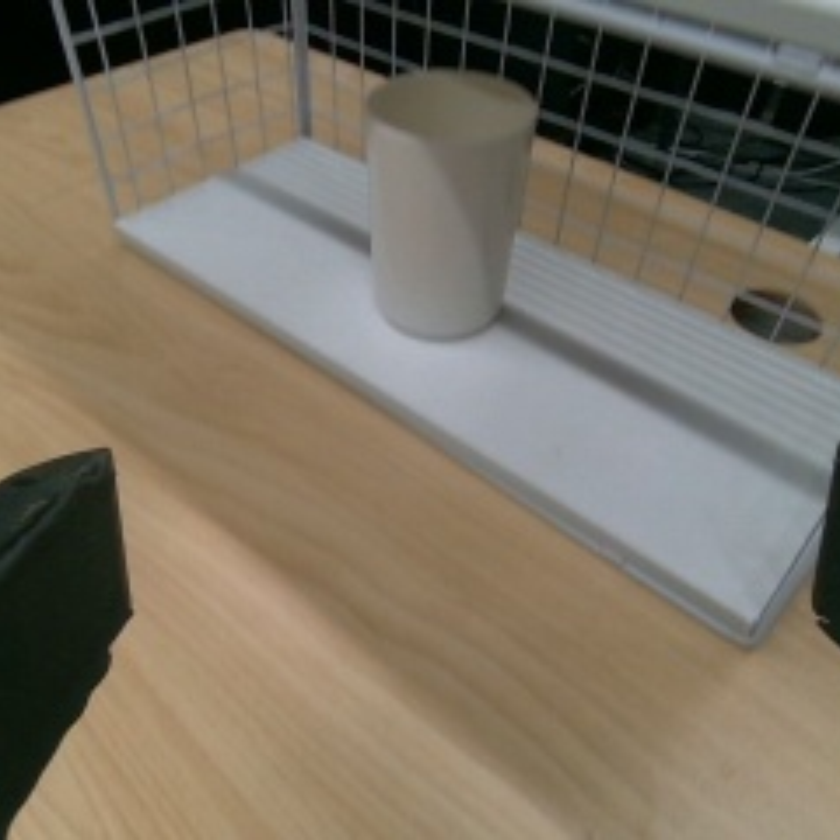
Width across the white cup, please. I need it in mm. Use a full sentence.
Answer:
In reality, the white cup is 66 millimetres wide.
What is the longest measurement of the white cup? I need it in mm. Use a full sentence.
Answer:
In real life, the white cup is about 119 millimetres long.
What distance is the white cup from the camera at? I need it in mm. Use a full sentence.
Answer:
The white cup is at a depth of 345 millimetres.
